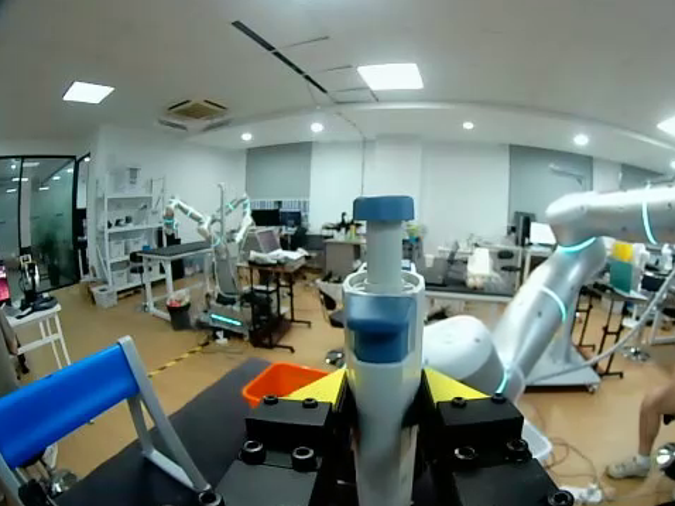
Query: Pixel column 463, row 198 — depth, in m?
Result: The image puts pixel column 463, row 198 at a depth of 4.73 m.
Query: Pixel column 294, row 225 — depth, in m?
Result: The image puts pixel column 294, row 225 at a depth of 5.72 m.
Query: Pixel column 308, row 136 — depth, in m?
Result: The image puts pixel column 308, row 136 at a depth of 5.10 m.
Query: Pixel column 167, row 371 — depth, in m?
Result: The image puts pixel column 167, row 371 at a depth of 1.96 m.
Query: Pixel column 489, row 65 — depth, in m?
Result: The image puts pixel column 489, row 65 at a depth of 2.12 m.
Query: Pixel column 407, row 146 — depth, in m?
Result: The image puts pixel column 407, row 146 at a depth of 4.84 m.
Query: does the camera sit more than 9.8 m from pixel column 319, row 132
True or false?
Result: False.
